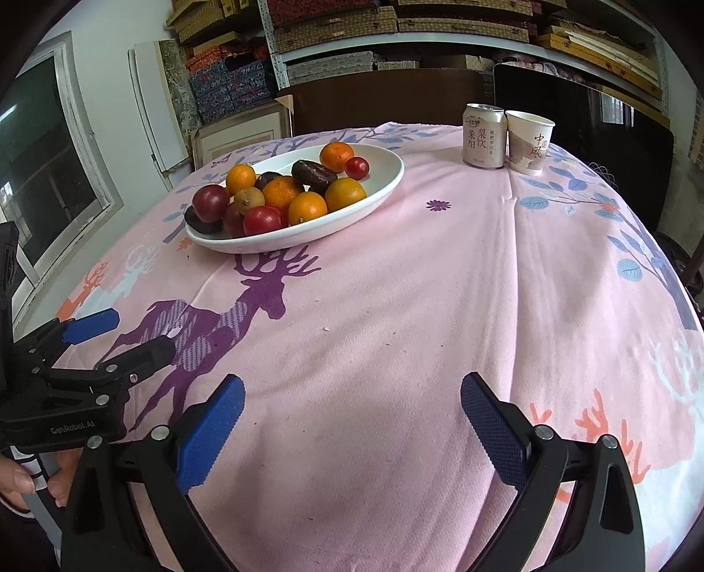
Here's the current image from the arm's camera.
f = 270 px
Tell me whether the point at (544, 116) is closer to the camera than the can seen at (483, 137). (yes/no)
No.
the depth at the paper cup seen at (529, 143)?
25.4 centimetres.
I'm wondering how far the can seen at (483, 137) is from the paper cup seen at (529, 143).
6.5 centimetres.
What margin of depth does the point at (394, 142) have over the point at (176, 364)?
24.1 centimetres.
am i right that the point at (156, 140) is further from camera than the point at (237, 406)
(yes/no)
Yes.
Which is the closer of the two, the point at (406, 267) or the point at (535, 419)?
The point at (535, 419).
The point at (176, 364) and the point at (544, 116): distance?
119.1 centimetres.
